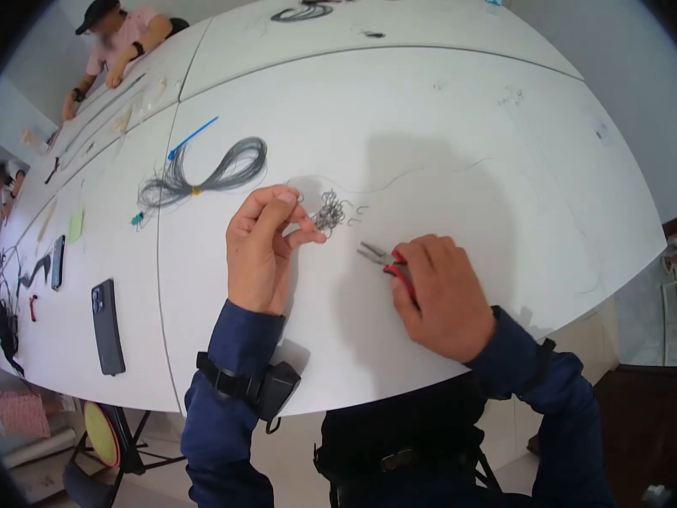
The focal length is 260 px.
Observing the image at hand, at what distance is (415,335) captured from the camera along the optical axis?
9.38 inches

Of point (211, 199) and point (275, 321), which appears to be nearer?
point (275, 321)

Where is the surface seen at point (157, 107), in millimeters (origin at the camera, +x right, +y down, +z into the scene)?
(-416, -342, 416)

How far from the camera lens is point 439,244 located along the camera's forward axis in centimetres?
24.7

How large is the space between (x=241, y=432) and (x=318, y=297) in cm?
18.3

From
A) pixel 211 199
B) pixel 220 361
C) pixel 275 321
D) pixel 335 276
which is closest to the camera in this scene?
pixel 220 361

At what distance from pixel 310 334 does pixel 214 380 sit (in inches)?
4.74

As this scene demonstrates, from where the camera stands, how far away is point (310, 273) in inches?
11.88

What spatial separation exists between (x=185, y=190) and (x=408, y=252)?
1.099ft

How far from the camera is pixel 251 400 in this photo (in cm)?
22.9

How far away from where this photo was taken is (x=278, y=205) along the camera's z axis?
0.211 m

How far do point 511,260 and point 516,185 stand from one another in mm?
124

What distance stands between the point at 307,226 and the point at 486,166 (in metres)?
0.288

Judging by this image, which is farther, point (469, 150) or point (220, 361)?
point (469, 150)

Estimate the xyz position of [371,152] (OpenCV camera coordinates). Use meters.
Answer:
(0.045, -0.141, 0.340)

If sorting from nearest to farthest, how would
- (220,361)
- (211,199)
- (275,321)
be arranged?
(220,361) → (275,321) → (211,199)

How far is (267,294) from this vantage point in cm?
22.6

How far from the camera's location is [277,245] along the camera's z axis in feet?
0.874

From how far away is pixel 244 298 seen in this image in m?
0.214

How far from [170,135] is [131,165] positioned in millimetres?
109

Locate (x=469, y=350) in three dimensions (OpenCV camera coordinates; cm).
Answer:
(12.4, 9.0, 21.1)

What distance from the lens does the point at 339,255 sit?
0.991ft
